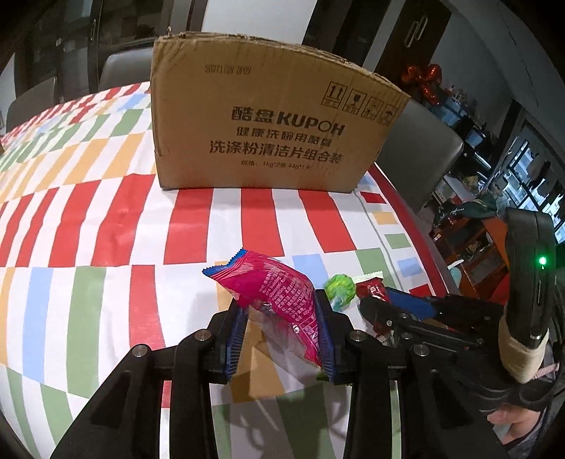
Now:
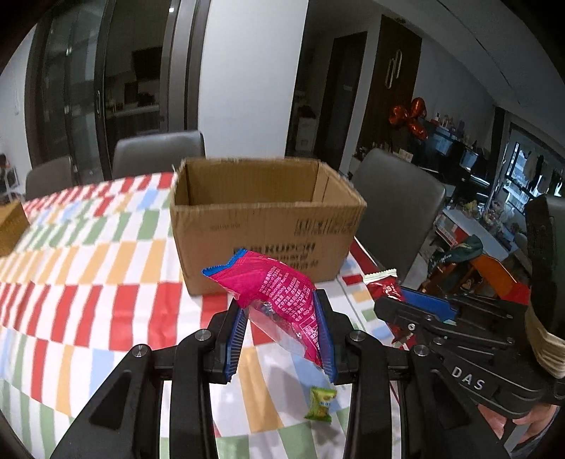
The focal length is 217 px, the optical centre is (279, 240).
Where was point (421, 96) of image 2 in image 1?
[439, 64]
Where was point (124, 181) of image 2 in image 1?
[109, 91]
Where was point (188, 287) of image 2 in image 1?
[161, 176]
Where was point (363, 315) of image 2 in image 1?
[387, 239]
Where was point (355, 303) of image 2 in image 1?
[376, 223]
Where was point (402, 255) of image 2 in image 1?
[408, 200]
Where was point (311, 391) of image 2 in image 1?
hidden
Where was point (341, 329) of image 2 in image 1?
on the gripper
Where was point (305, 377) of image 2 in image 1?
hidden
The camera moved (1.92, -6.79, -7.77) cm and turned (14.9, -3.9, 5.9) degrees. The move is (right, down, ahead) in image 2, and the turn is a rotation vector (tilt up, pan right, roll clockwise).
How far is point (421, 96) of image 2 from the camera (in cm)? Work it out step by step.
Same point in image 1: (439, 64)
Lens distortion: too large to triangulate
Depth ≈ 185.9 cm
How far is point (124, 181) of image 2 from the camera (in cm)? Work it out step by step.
Same point in image 1: (109, 91)
Lens distortion: too large to triangulate
Depth ≈ 54.4 cm
